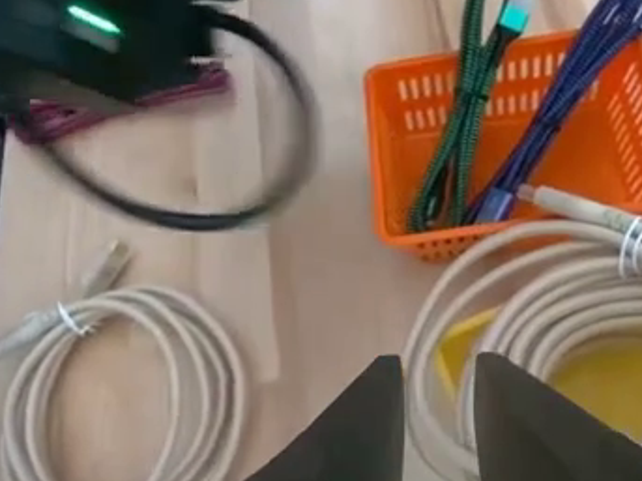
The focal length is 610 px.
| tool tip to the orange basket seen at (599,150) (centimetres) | 29 |
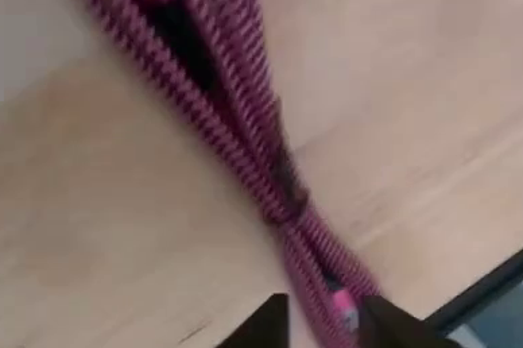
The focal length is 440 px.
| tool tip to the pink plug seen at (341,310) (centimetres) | 4 |
